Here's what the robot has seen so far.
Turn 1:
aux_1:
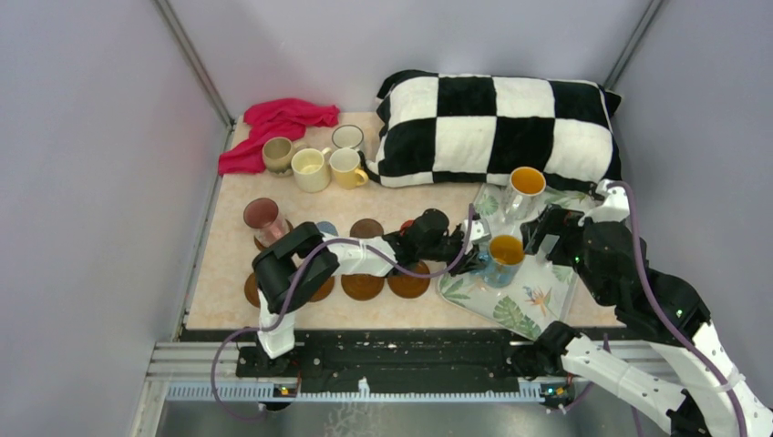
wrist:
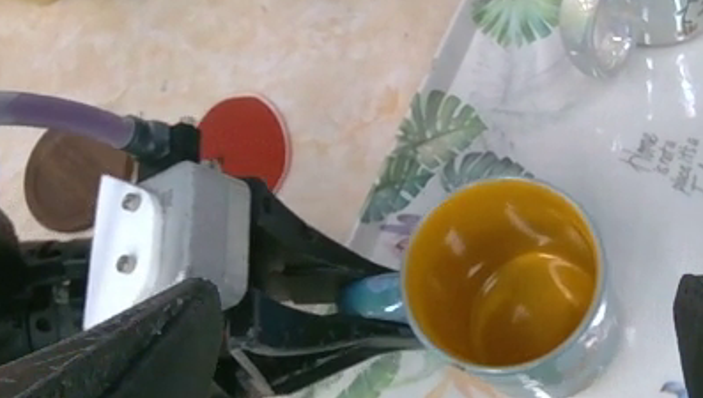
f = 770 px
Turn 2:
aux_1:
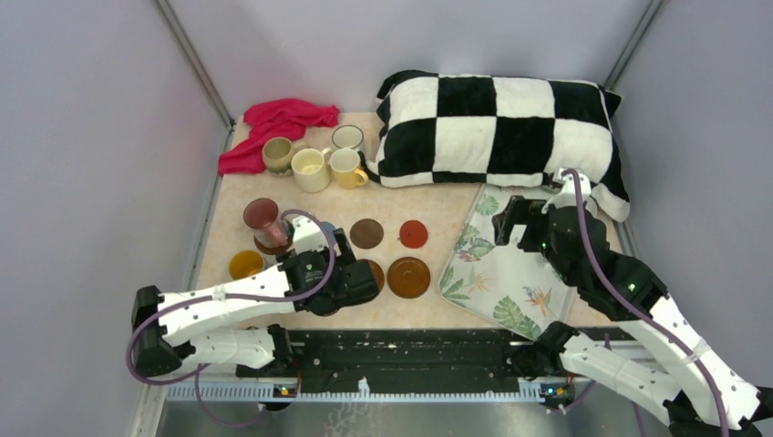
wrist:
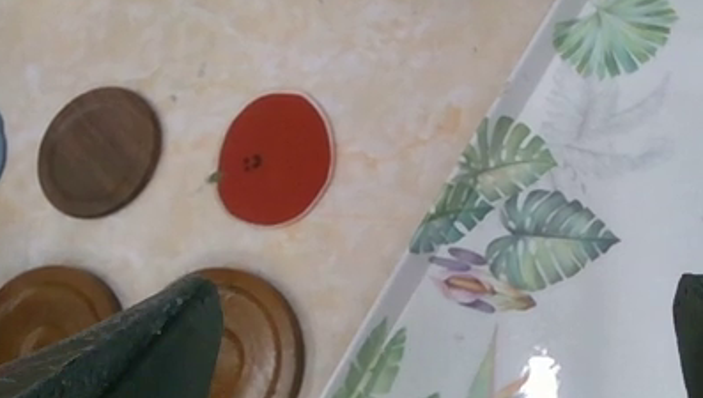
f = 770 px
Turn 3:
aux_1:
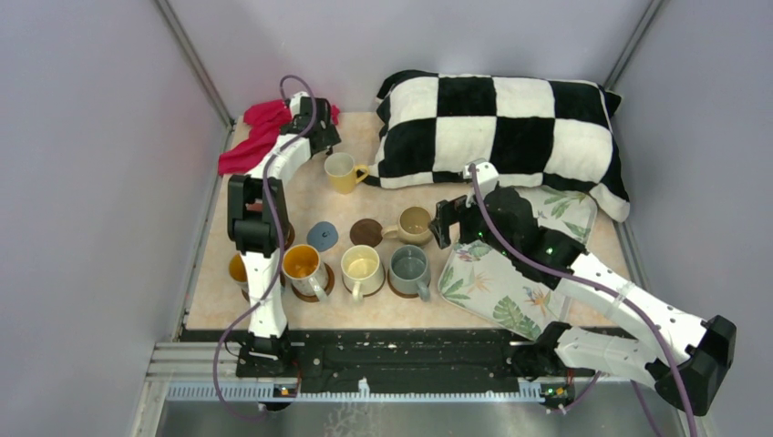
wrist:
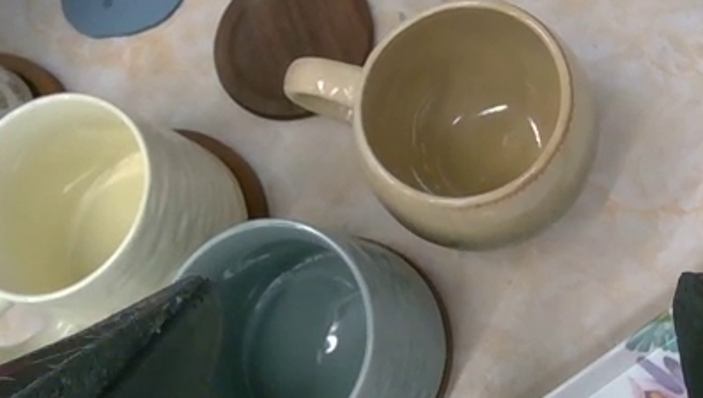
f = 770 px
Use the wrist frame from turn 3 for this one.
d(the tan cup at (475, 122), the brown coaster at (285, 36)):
12.1 cm.
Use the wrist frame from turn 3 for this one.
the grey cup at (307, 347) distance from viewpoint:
37.2 cm.
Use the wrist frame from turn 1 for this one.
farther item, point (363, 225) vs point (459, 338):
Point (363, 225).
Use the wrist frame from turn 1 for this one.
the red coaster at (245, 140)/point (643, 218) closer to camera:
Point (643, 218).
